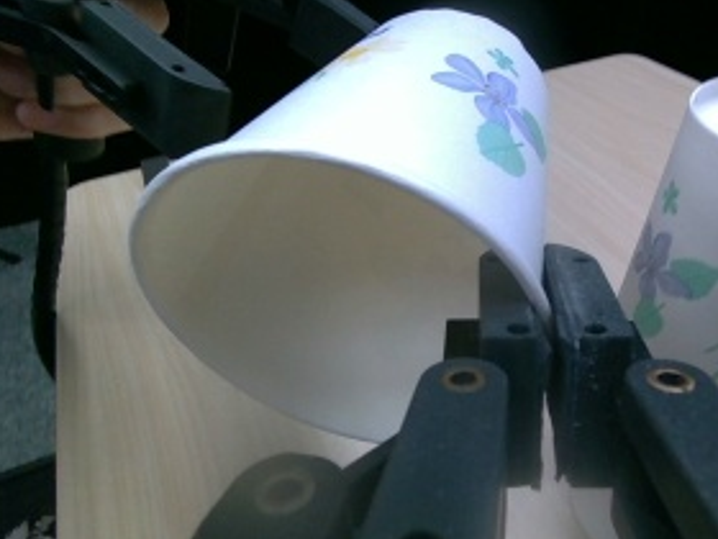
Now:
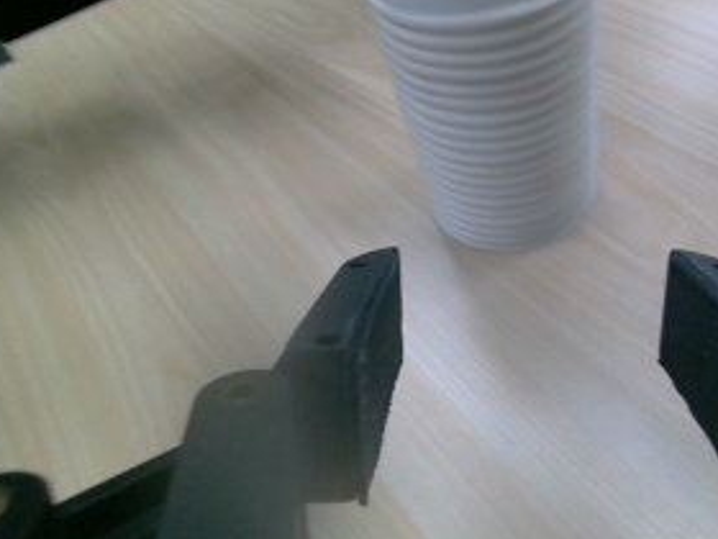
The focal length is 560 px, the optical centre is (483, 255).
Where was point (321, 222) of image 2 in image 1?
hidden
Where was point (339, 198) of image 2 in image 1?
hidden
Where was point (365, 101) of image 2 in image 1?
hidden
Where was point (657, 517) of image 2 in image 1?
out of view
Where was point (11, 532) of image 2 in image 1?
on the gripper
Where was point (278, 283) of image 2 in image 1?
out of view
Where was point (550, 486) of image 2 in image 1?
out of view
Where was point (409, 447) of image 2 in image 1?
out of view
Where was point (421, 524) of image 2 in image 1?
out of view
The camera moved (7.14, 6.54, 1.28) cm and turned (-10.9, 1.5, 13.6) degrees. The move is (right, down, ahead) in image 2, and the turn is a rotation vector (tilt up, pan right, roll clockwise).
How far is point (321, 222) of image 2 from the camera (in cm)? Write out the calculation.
Same point in image 1: hidden, so can't triangulate
Depth by eye ≈ 25.4 cm
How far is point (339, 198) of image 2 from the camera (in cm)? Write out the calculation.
Same point in image 1: hidden, so can't triangulate
Depth by eye ≈ 26.2 cm
